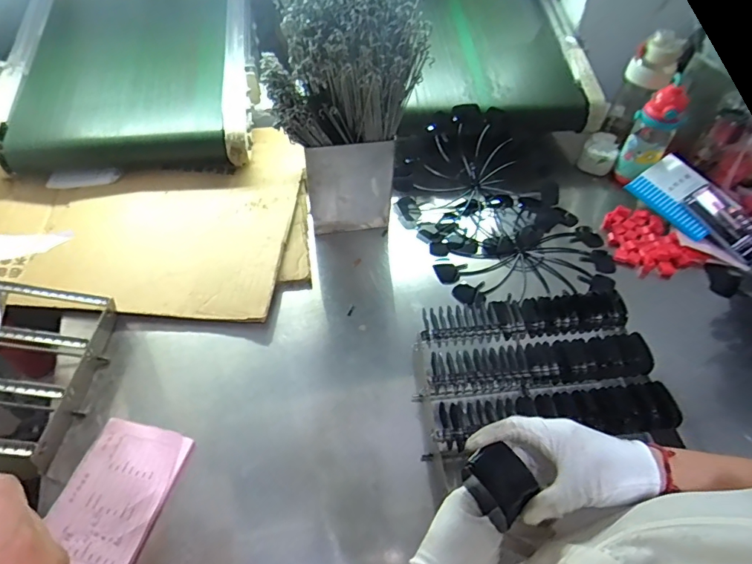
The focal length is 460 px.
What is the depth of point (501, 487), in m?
0.396
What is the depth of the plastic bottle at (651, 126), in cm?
94.1
